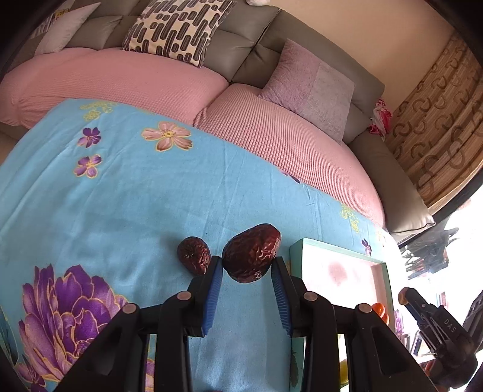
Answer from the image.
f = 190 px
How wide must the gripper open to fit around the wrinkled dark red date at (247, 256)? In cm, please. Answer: About 3.1 cm.
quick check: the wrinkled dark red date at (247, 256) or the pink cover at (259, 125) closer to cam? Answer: The wrinkled dark red date is closest.
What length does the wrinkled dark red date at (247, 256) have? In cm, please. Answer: 4.5 cm end to end.
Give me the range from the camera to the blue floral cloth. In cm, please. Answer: 17.5 cm or so.
